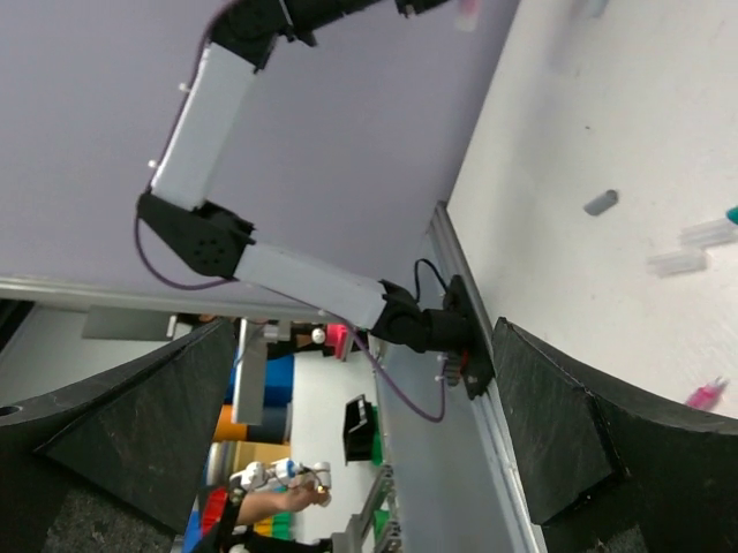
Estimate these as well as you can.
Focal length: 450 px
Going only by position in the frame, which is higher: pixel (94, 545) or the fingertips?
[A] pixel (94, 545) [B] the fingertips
B
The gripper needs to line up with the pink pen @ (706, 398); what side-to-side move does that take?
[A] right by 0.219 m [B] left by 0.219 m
A
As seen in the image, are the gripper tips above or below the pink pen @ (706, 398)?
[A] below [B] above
B
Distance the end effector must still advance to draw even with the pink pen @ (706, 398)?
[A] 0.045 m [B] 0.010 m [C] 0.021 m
A
